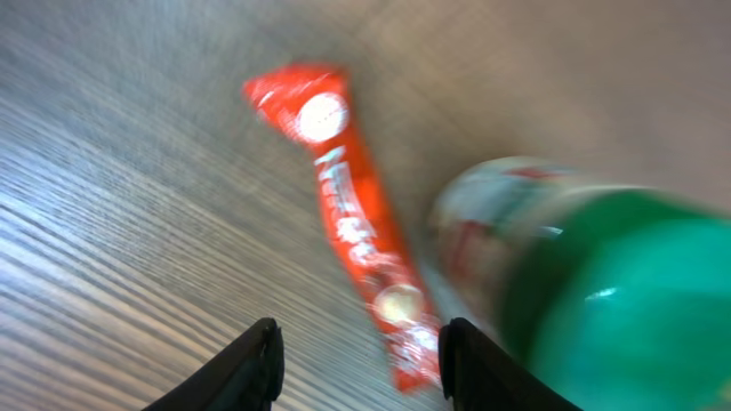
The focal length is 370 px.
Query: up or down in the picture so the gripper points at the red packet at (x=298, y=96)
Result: Up, as the camera sees it.
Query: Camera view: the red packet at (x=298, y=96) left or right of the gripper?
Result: Going by the photo, left.
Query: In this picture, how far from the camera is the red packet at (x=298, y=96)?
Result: It's roughly 13.7 cm from the lens.
